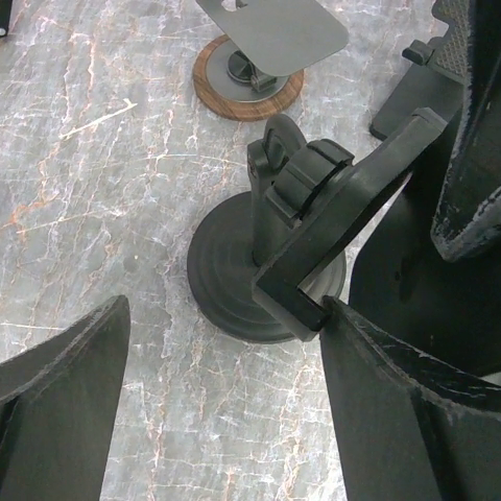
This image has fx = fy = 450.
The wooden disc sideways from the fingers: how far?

Right 1.4 cm

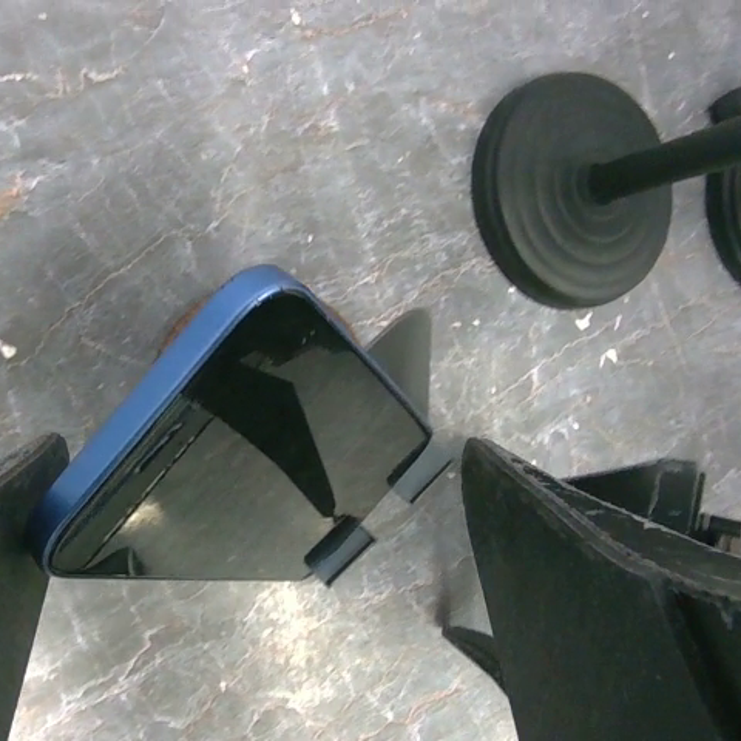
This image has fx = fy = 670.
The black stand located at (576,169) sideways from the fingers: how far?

Right 14.2 cm

